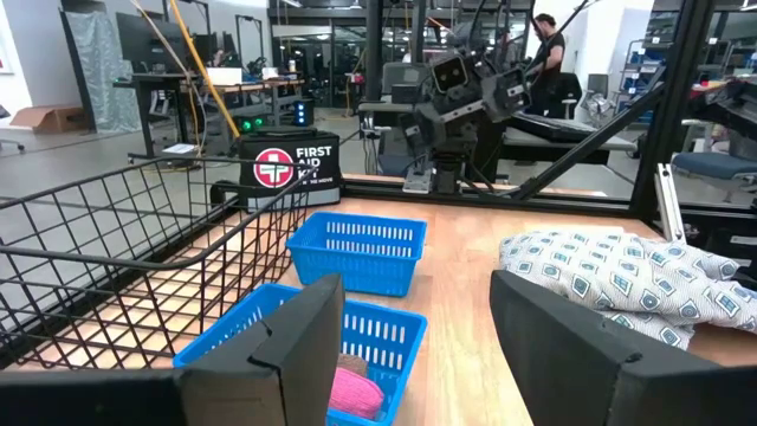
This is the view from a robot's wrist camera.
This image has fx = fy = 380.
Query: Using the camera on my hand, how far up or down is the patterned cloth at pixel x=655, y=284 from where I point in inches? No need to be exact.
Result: Down 5 in
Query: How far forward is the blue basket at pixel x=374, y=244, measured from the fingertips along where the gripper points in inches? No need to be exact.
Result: 14 in
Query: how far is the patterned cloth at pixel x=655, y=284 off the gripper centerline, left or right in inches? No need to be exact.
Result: Right 10 in
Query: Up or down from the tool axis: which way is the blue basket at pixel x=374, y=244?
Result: Down
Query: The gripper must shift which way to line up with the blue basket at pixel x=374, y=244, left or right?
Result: Left
